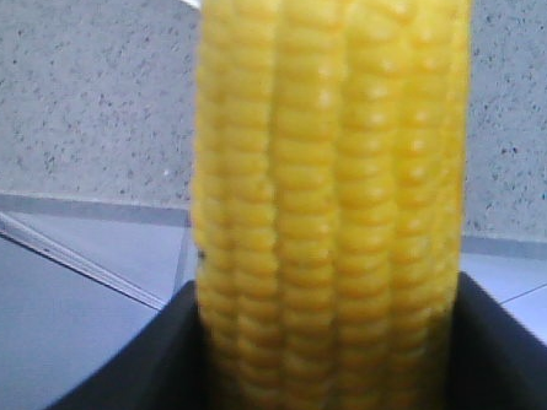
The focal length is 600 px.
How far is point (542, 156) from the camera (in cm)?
32.8
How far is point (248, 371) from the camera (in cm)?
8.2
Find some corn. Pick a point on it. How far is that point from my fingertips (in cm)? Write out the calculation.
Where the fingertips would meet: pixel (325, 316), depth: about 12.0 cm
Corn: pixel (333, 68), depth: about 8.4 cm
Forward = object depth - fingertip depth = 8.4 - 12.0 = -3.6 cm
Right of the fingertips: about 0.1 cm
Down from the fingertips: about -4.3 cm
Straight-line distance = sqrt(forward^2 + right^2 + down^2) = sqrt((-3.6)^2 + 0.1^2 + (-4.3)^2) = 5.6 cm
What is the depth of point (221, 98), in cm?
8.7
